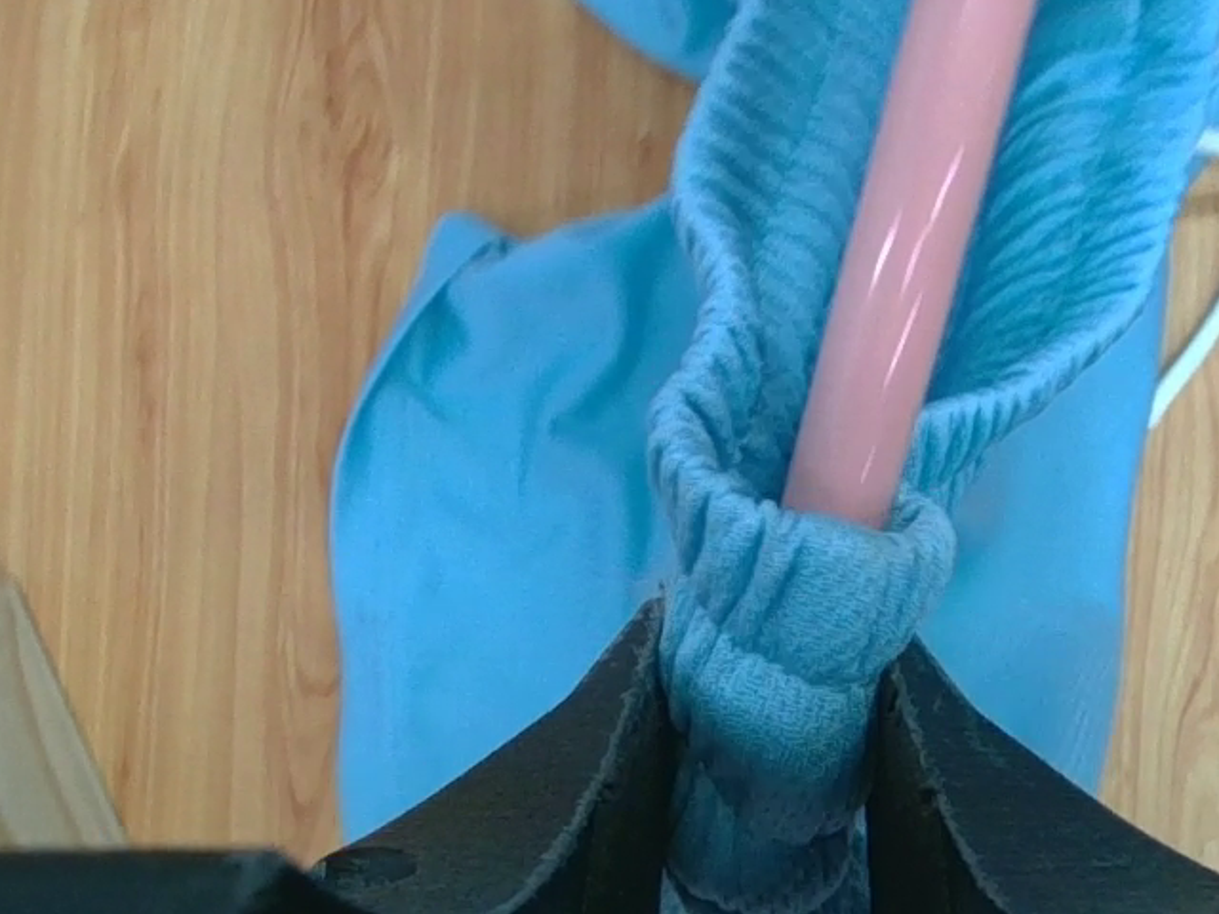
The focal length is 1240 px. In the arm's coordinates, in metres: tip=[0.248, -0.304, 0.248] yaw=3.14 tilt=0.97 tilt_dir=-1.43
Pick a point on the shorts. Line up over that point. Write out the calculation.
Shorts: pixel (779, 650)
Where the gripper would land: (773, 645)
Offset right in the image ≈ 0.007 m
Offset up in the image ≈ 0.001 m
Image right, in the arm's axes = (cos(yaw), sin(yaw)) = (cos(3.14), sin(3.14)) = (-1.000, 0.002)
Image up, in the arm's axes = (-sin(yaw), cos(yaw)) = (-0.002, -1.000)
Move = offset right * image right + offset up * image up = 0.007 * (-1.000, 0.002) + 0.001 * (-0.002, -1.000) = (-0.007, -0.001) m
Target = tip + move = (0.248, -0.304) + (-0.007, -0.001) = (0.241, -0.305) m
Distance to move = sqrt((-0.007)^2 + (-0.001)^2) = 0.007 m
Already lined up (within 0.02 m)? 0.007 < 0.02, so yes
